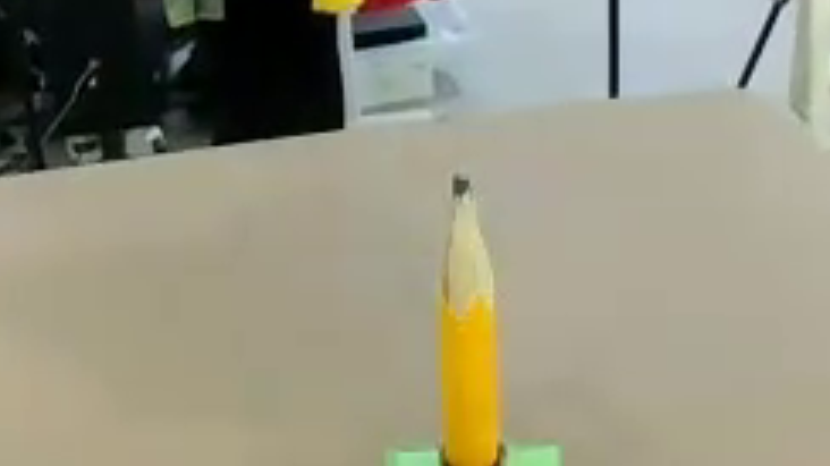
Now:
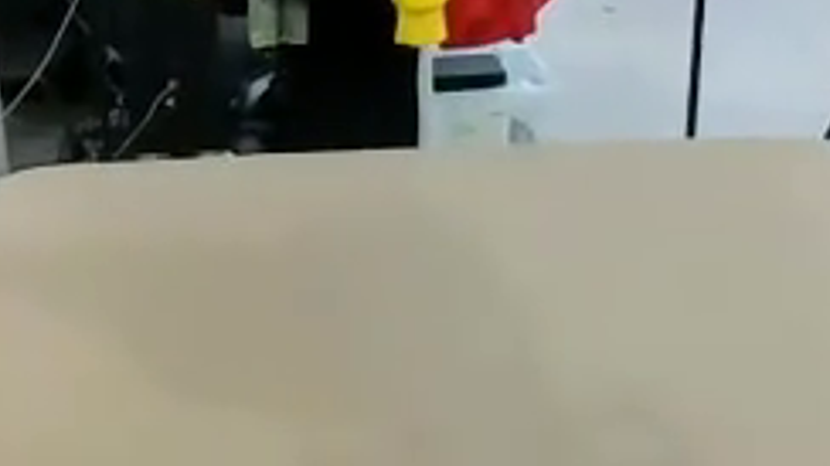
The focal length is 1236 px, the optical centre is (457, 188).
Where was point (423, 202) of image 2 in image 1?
[354, 187]
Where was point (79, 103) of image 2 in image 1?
[2, 89]
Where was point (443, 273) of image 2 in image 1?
[377, 260]
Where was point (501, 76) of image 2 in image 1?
[421, 28]
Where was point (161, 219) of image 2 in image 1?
[95, 227]
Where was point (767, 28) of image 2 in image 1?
out of view
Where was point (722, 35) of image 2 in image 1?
out of view
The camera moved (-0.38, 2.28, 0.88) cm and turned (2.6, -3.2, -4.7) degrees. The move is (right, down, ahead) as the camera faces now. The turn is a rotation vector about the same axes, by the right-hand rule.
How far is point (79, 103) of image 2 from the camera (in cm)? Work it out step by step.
Same point in image 1: (2, 89)
Lens distortion: too large to triangulate
Estimated depth ≈ 363.1 cm
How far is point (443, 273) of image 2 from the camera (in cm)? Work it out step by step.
Same point in image 1: (377, 260)
Lens distortion: small
With the camera's turn undone = (377, 260) rotated by (-2.6, 3.2, 4.7) degrees = (438, 312)
Parallax in y = 312 - 273 = 39 px
Pixels from centre = 312 - 188 = 124 px
Depth = (focal length · move down - pixels from centre · move ahead) / parallax = (1236 · 2.28 - 124 · 0.88) / 39 = (2818.08 - 109.12) / 39 = 2708.96 / 39 = 69.5 cm
